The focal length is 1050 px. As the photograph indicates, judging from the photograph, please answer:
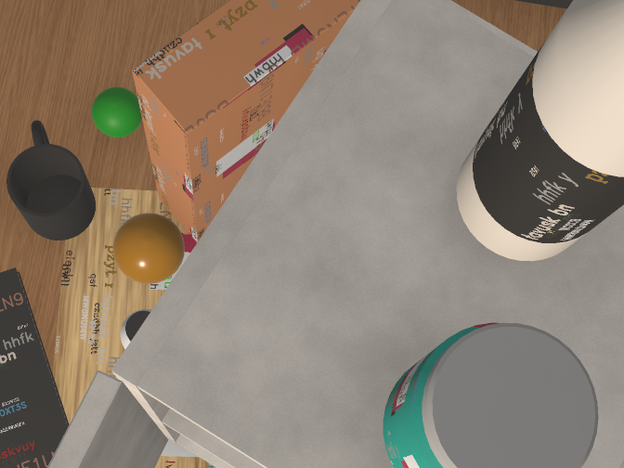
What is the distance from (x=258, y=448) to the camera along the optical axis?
0.538m

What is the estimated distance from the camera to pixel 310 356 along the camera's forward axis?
1.811 ft

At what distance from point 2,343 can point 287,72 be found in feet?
1.309

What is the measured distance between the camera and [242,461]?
751 millimetres

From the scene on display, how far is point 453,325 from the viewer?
562 mm

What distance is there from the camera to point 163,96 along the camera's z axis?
73.3 cm

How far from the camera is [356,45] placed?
1.965 ft

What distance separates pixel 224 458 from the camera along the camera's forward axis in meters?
0.751

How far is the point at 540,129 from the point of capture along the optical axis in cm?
43.7

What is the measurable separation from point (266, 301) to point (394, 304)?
0.223 feet

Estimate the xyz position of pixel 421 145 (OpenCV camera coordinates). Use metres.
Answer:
(0.061, -0.050, 0.587)

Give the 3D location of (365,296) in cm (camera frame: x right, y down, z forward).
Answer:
(2.9, 3.4, 56.3)

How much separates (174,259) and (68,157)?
0.441 feet

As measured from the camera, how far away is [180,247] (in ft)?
3.218

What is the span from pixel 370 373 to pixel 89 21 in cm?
65.9

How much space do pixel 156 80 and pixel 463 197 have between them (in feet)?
0.884

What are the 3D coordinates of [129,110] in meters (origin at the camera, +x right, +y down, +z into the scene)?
(-0.175, -0.118, 1.016)

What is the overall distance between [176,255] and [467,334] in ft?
1.845
